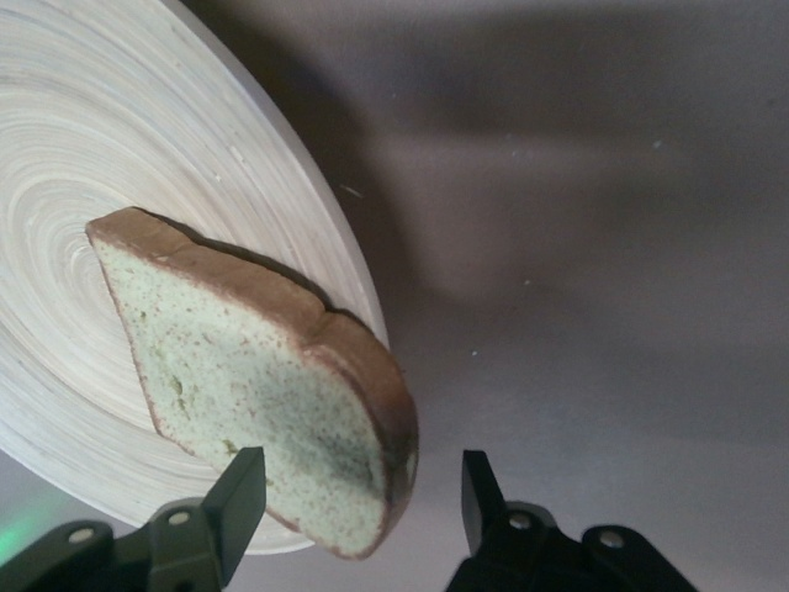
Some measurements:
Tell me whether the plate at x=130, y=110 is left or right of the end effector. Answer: left
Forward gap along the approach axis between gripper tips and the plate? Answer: 10 millimetres
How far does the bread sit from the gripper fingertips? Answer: 56 millimetres
